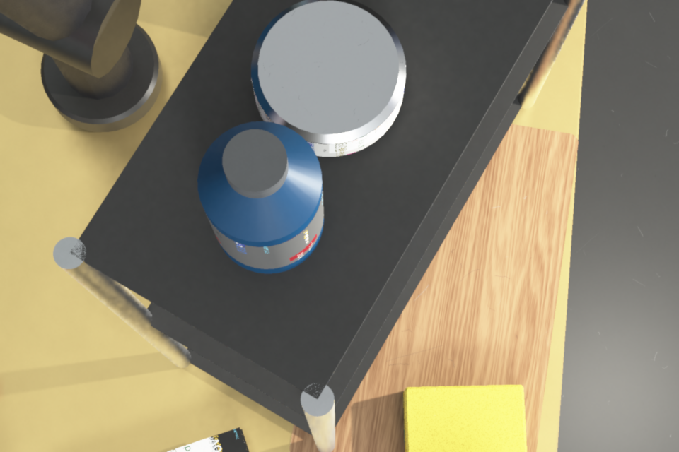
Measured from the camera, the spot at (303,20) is 69.0 centimeters away.
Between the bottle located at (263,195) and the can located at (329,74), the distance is 12.3 centimeters.
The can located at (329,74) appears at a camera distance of 68.4 centimeters.
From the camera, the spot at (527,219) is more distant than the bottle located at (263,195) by 65.3 centimeters.
